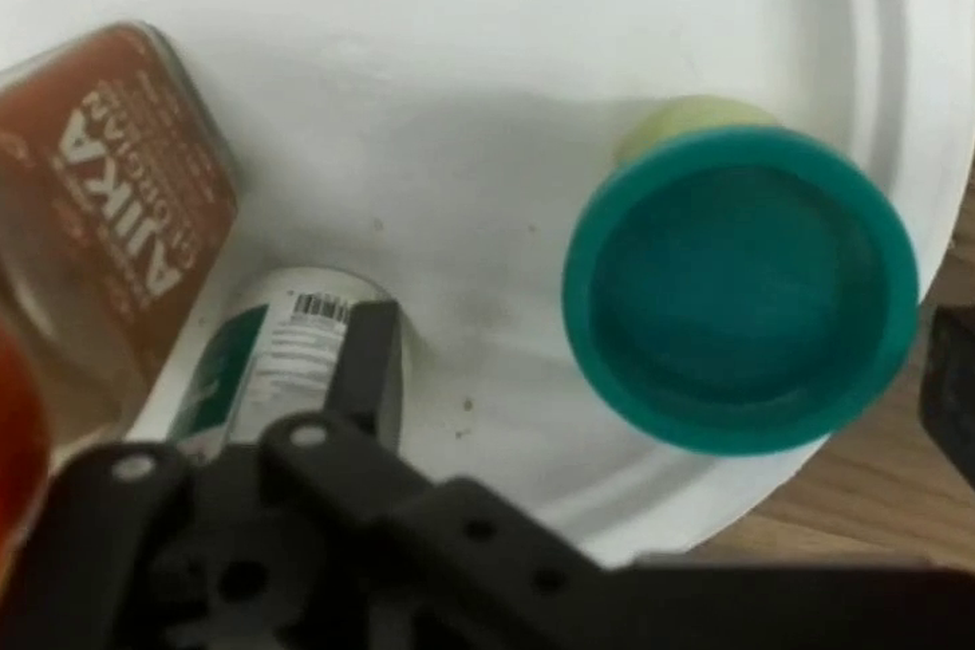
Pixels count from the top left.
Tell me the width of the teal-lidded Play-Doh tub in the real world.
I'd say 53 mm.
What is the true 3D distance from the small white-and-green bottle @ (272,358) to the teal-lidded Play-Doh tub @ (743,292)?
approx 76 mm
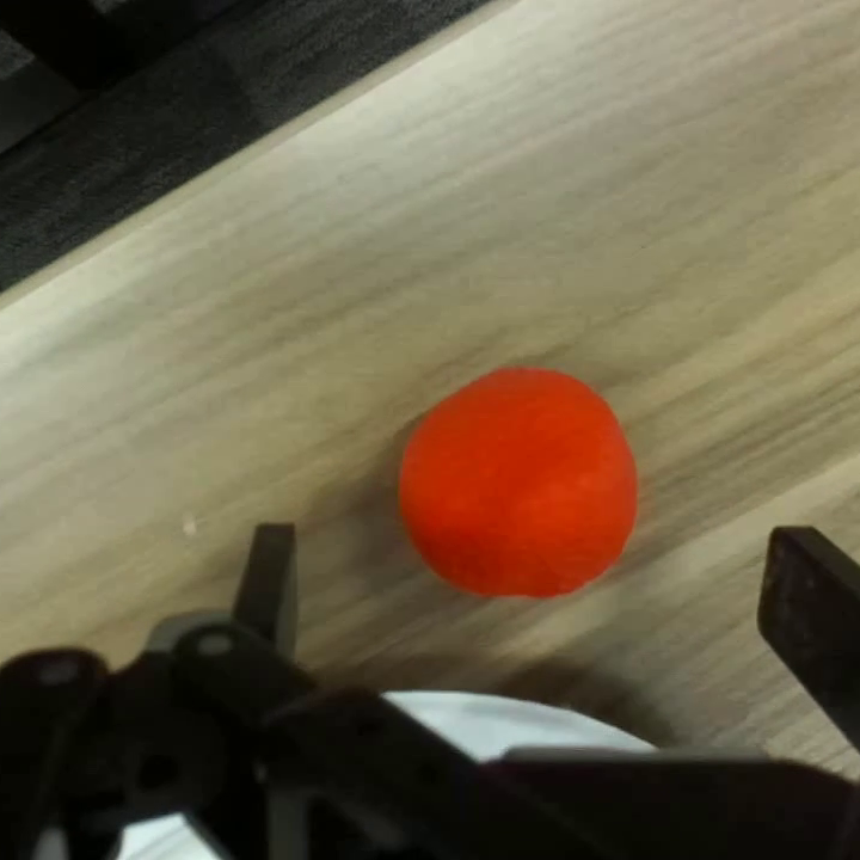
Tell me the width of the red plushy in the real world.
I'd say 43 mm.
